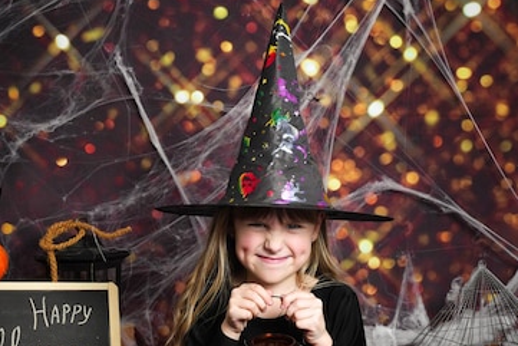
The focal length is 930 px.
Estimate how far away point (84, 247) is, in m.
2.758
